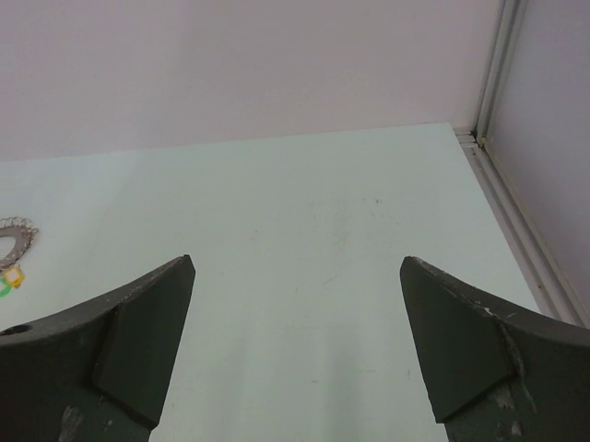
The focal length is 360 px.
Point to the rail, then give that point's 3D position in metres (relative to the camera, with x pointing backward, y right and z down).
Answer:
(502,176), at (-0.638, 0.364, -0.084)

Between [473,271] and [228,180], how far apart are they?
0.446 metres

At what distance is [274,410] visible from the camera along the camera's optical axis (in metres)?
0.384

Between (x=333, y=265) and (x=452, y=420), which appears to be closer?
(x=452, y=420)

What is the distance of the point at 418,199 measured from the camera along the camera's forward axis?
0.583 meters

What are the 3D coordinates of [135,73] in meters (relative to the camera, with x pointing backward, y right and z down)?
(-0.717, -0.329, -0.301)

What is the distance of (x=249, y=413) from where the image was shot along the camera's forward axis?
385 millimetres

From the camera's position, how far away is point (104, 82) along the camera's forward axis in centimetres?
73.5

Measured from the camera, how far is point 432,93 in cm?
71.0

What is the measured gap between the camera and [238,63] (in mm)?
692

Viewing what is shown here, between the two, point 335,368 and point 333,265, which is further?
point 333,265

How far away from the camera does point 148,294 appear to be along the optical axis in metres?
0.107

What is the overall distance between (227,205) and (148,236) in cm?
14.0

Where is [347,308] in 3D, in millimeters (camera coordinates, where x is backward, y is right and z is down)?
(-461, 61, 108)

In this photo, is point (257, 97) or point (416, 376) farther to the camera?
point (257, 97)

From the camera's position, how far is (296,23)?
63.5 centimetres

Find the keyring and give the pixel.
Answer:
(14, 239)

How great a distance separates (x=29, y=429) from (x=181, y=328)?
0.236 ft

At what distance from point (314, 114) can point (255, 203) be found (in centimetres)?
25.9
